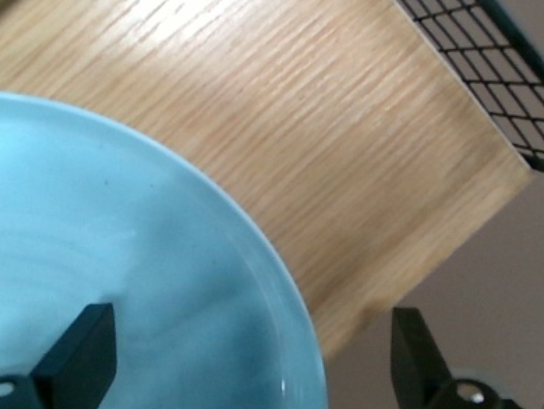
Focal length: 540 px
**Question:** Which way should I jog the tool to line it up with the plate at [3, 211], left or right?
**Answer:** Left

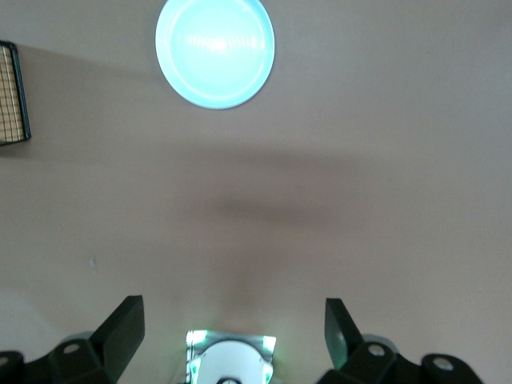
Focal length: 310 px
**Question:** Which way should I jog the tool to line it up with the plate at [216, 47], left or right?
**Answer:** Left

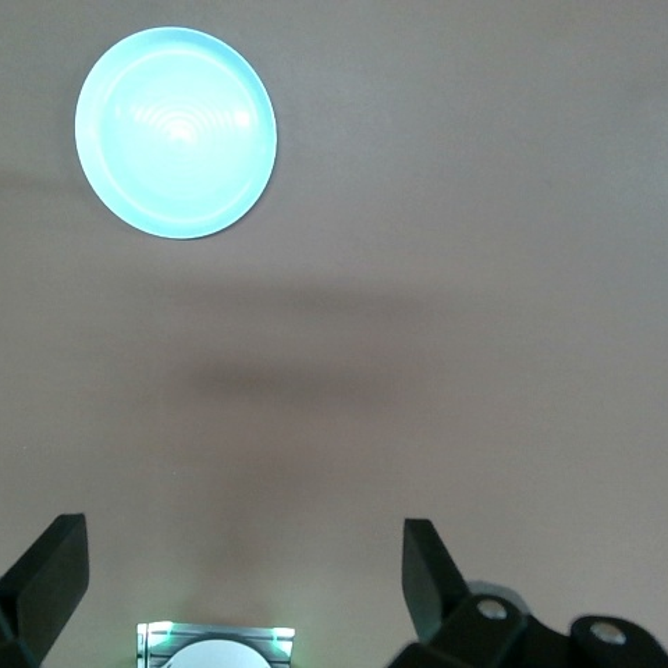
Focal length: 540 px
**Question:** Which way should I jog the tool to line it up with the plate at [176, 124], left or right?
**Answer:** Left

